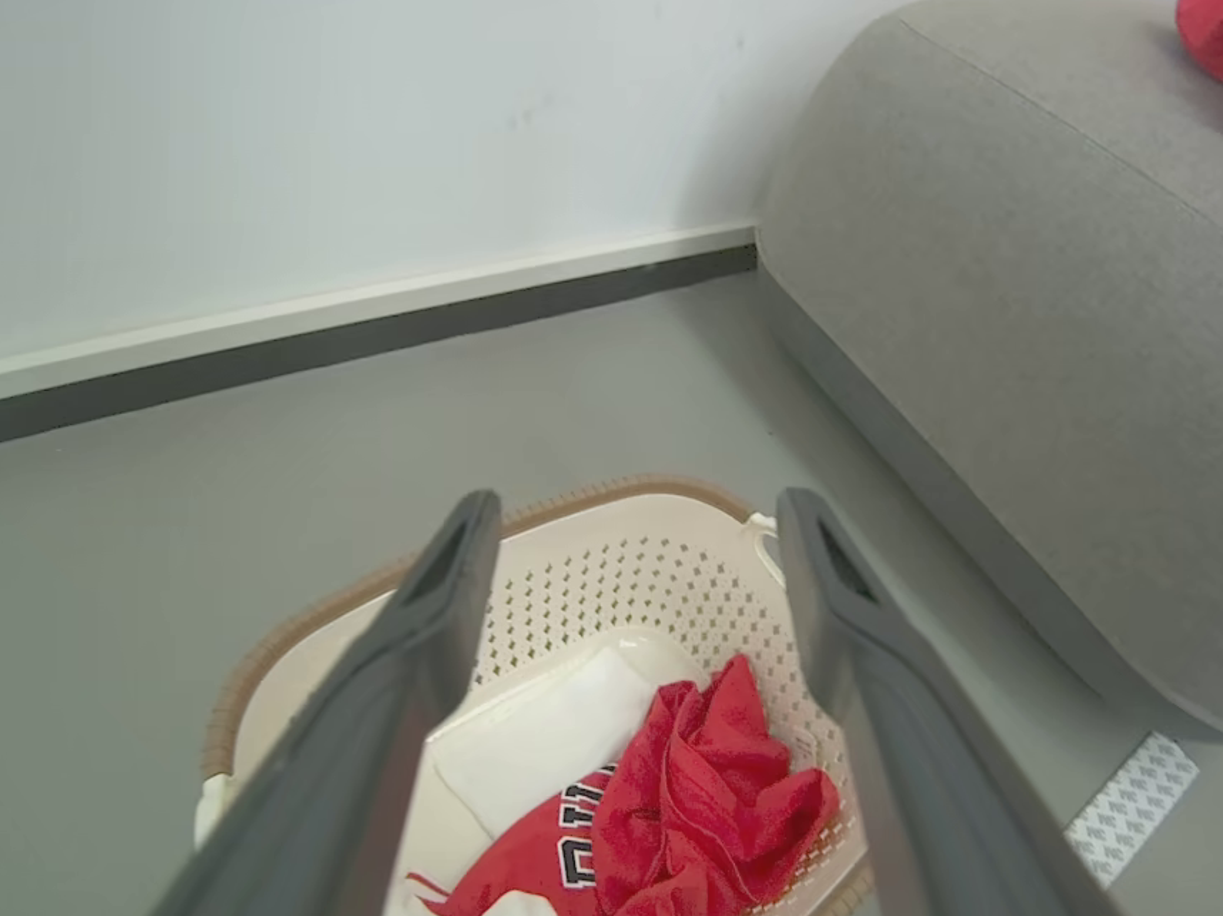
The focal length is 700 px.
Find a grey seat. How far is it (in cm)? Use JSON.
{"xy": [1140, 377], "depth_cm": 38.0}
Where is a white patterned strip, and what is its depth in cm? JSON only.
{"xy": [1133, 805], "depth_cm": 47.9}
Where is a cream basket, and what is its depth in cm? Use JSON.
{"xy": [628, 577], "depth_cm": 44.2}
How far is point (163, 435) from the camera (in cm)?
50.5
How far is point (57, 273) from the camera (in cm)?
42.4
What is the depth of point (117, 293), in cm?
45.2
